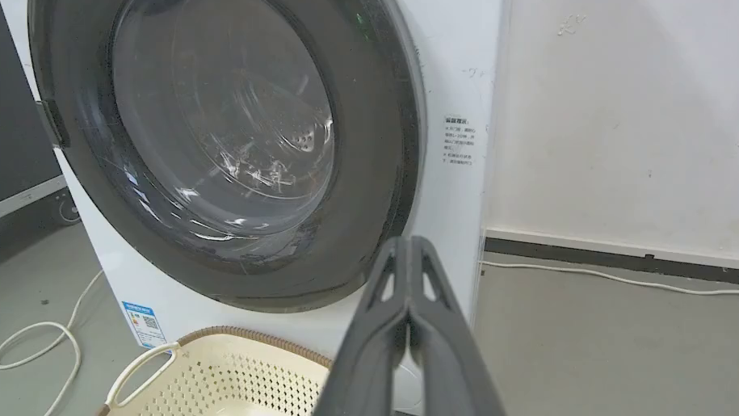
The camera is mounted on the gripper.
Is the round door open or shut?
The round door is shut.
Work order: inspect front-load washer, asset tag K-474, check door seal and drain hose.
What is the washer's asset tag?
K-474
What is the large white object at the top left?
A washing machine
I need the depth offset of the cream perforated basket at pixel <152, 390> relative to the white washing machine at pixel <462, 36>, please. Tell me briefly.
21.9 centimetres farther.
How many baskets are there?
One
